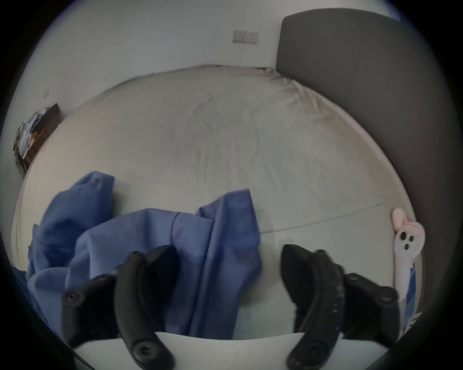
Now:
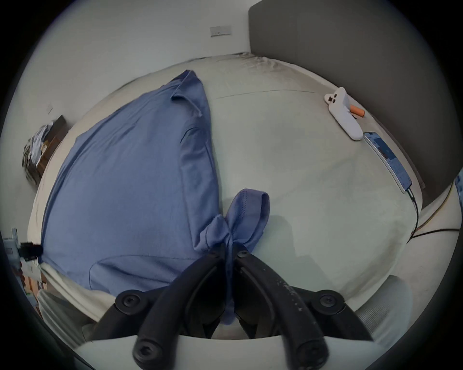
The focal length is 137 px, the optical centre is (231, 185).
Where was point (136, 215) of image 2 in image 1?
out of view
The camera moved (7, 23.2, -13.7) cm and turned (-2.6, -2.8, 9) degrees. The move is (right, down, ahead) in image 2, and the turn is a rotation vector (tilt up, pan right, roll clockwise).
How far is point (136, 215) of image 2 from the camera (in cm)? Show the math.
In image 1: out of view, so can't triangulate
Depth by eye ~ 15.0 cm
